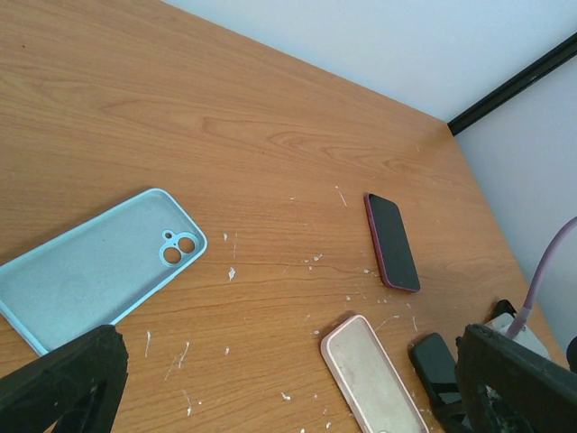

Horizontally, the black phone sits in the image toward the right.
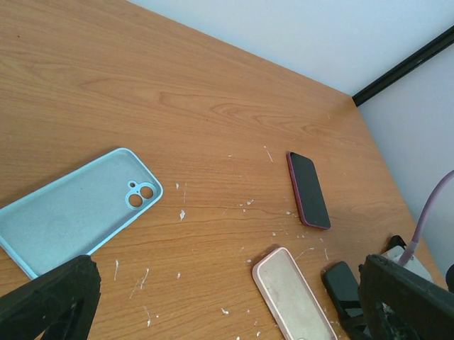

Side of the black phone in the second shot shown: right.
